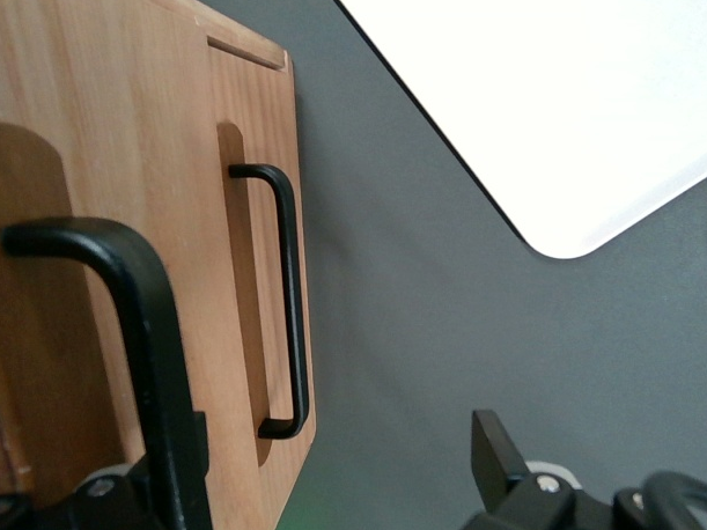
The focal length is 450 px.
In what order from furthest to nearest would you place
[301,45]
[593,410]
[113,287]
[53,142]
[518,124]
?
[593,410] > [301,45] > [518,124] > [53,142] > [113,287]

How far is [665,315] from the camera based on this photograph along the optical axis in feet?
1.117

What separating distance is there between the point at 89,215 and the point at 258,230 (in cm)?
14.3

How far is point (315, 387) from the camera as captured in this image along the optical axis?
42.9cm

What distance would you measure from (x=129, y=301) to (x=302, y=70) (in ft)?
0.967

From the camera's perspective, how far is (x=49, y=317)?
0.126 meters

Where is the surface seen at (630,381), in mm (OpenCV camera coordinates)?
(229, 96, 360)

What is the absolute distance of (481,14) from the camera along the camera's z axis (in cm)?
30.8

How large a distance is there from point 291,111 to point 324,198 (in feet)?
0.241

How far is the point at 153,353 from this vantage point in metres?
0.105

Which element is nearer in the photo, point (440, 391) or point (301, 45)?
point (301, 45)

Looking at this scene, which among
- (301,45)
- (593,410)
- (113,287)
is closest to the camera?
(113,287)

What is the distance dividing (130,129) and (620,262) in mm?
339

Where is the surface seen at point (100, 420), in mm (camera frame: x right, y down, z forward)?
(-80, 49, 142)

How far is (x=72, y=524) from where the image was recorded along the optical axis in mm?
91

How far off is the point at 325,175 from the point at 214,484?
0.241 metres

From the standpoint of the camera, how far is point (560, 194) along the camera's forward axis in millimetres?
329

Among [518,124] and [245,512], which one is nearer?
[245,512]

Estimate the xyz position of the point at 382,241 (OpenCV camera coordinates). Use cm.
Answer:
(2.4, -2.0, 37.3)

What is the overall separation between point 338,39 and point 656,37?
220 mm

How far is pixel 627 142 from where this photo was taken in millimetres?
311

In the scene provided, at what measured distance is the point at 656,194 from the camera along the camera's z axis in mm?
316

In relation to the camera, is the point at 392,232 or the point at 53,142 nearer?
the point at 53,142
